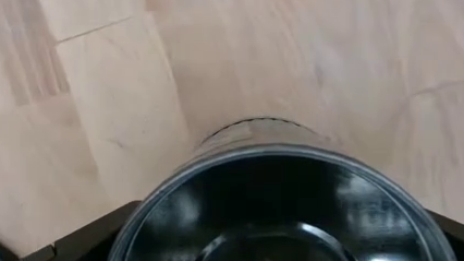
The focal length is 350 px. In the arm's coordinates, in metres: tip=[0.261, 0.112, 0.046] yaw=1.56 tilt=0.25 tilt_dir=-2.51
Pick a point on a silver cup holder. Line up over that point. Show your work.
Silver cup holder: pixel (282, 250)
Going straight down, the gripper lands at: (265, 214)
Offset right in the picture ~ 0.006 m
Offset up in the picture ~ 0.004 m
Picture right, in the arm's axes = (cos(yaw), sin(yaw)) = (cos(1.56), sin(1.56)) = (0.011, 1.000)
Picture up, in the arm's axes = (-sin(yaw), cos(yaw)) = (-1.000, 0.011)
Move = offset right * picture right + offset up * picture up = 0.006 * (0.011, 1.000) + 0.004 * (-1.000, 0.011) = (-0.004, 0.006) m
Target = tip + move = (0.261, 0.112) + (-0.004, 0.006) = (0.257, 0.118) m
Distance to move = sqrt((-0.004)**2 + 0.006**2) = 0.007 m
Lined up before moving (within 0.02 m)? 0.007 < 0.02, so yes
